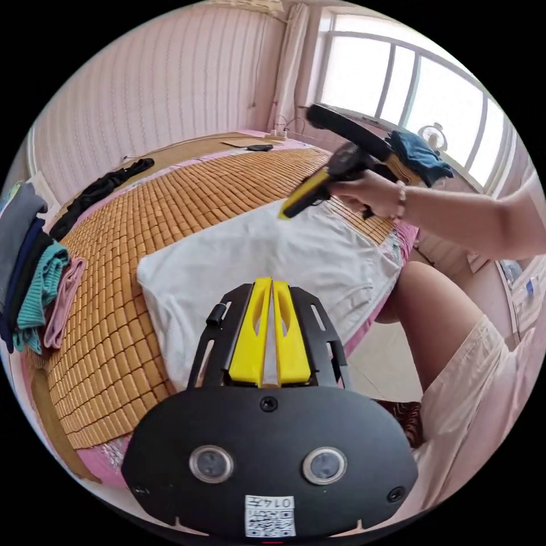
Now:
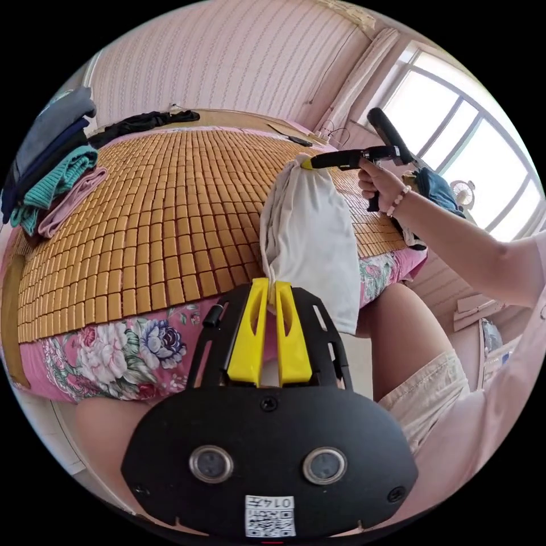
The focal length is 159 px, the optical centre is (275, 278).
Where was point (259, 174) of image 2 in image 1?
[235, 203]
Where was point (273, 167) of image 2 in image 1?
[245, 189]
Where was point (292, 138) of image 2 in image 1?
[250, 148]
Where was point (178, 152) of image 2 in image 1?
[145, 211]
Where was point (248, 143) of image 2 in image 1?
[210, 171]
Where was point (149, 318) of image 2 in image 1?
hidden
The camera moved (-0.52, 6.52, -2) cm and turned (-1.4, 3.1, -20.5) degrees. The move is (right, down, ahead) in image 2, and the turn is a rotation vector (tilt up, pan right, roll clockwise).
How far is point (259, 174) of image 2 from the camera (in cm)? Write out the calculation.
Match in image 1: (235, 203)
Lens distortion: too large to triangulate
Estimated depth: about 44.4 cm
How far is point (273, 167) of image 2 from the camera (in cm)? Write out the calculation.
Match in image 1: (245, 189)
Lens distortion: too large to triangulate
Estimated depth: about 49.0 cm
